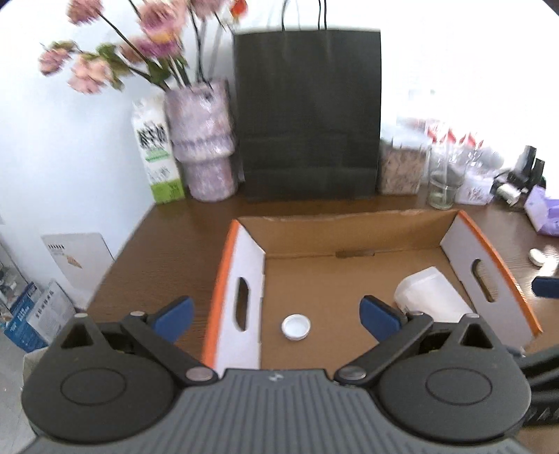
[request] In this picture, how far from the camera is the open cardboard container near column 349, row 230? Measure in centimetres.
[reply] About 35 centimetres.
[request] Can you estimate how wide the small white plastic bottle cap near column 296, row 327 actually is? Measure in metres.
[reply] About 0.03 metres.
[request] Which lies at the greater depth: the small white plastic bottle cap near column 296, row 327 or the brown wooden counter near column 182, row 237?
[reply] The brown wooden counter.
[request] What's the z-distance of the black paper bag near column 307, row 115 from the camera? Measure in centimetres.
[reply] About 42 centimetres.
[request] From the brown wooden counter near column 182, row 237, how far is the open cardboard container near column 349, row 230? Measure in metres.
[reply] About 0.28 metres.
